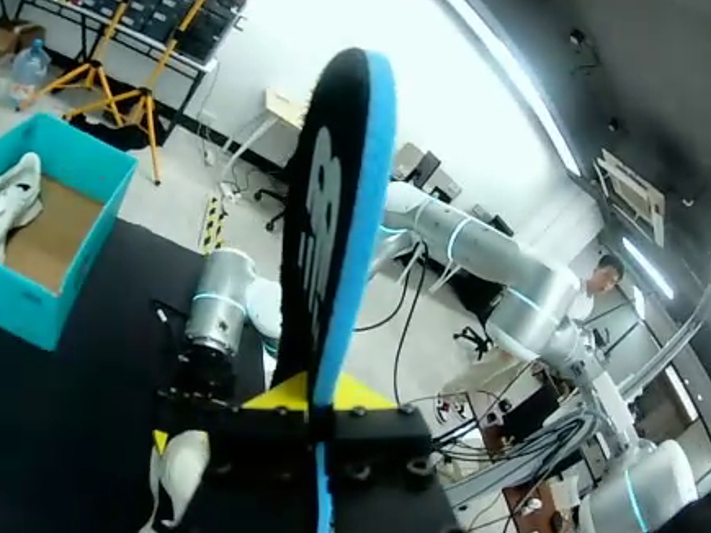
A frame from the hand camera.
* **true distance point (245, 22) to point (125, 76):** 1.3 metres
* **further back: point (123, 445) or point (125, 76):** point (125, 76)
* **far object point (107, 177) vs point (245, 22):** point (245, 22)
